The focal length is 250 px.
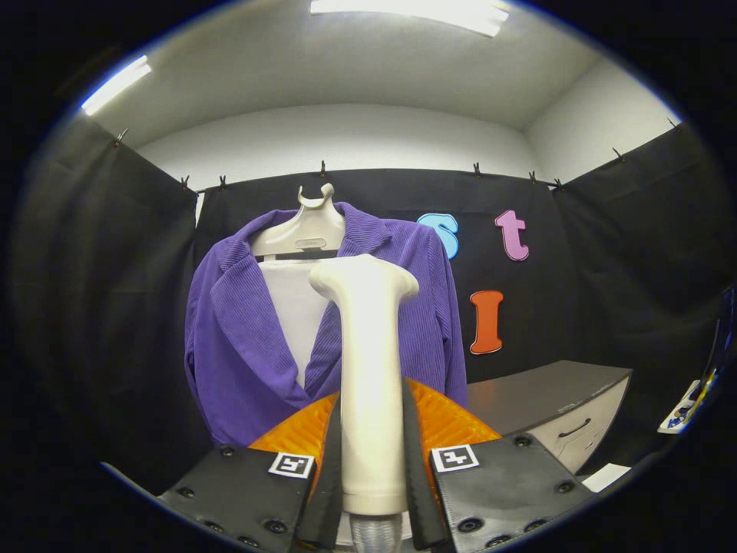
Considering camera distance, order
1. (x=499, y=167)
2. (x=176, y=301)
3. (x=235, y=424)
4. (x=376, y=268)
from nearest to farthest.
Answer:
(x=376, y=268) < (x=235, y=424) < (x=176, y=301) < (x=499, y=167)

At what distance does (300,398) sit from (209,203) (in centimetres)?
122.3

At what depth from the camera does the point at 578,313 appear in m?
0.909

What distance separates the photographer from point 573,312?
91.2cm

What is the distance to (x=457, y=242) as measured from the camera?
38.41 inches

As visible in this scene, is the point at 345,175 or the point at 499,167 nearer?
the point at 345,175

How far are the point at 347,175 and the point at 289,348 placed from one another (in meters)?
0.994

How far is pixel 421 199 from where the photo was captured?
1.021 meters

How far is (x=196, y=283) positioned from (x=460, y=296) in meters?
0.884

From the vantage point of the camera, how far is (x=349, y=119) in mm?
1602

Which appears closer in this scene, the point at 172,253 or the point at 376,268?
the point at 376,268

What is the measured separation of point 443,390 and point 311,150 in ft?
5.769

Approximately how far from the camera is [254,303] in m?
0.310

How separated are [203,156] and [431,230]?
206.6 cm

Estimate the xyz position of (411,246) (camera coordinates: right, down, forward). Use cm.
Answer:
(6.1, -4.9, 35.6)

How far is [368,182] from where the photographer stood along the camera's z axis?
3.438ft

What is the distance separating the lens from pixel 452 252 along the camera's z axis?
965 millimetres

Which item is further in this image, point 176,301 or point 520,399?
point 176,301

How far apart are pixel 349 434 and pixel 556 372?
763 millimetres

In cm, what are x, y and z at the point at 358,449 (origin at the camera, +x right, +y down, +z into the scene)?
(-0.5, 8.4, 8.2)

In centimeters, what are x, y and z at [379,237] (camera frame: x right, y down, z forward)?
(1.6, -6.4, 35.5)

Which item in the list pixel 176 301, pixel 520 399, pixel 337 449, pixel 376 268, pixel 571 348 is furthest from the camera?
pixel 571 348

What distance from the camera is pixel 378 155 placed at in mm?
1522
